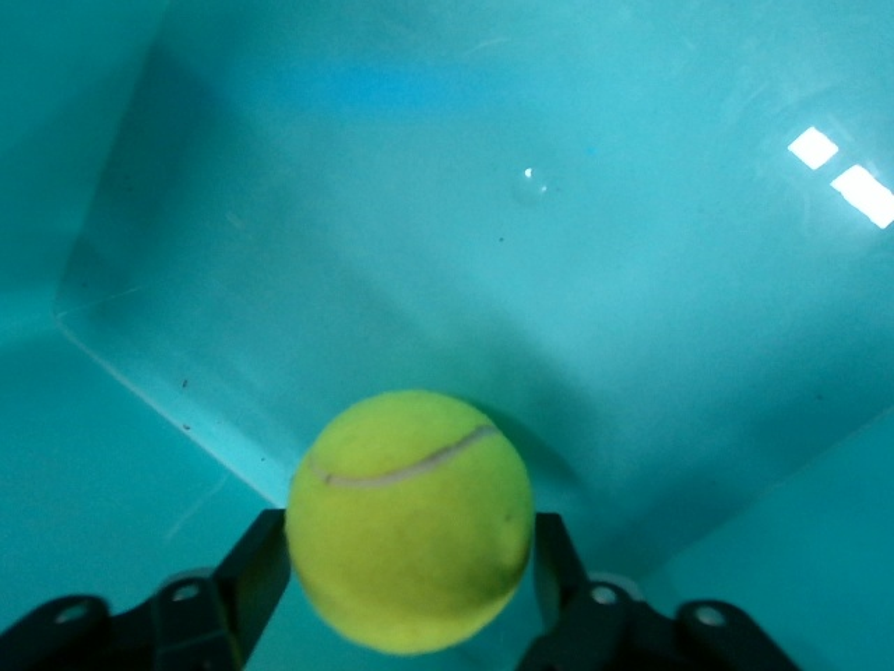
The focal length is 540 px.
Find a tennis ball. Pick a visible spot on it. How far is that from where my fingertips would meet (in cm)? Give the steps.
Where the fingertips would meet: at (414, 534), depth ≈ 16.4 cm
Tennis ball: at (411, 506), depth ≈ 13.0 cm
Ahead = object depth − fingertip depth = 13.0 − 16.4 = -3.4 cm
Right of the fingertips ≈ 0.1 cm
Down from the fingertips ≈ -1.9 cm
Straight-line distance = √(ahead² + right² + down²) = √((-3.4)² + 0.1² + (-1.9)²) = 3.9 cm
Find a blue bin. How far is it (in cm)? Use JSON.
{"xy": [591, 220], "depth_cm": 14.1}
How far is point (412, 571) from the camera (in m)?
0.13
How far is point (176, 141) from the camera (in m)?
0.16
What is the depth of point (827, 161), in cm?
12.4
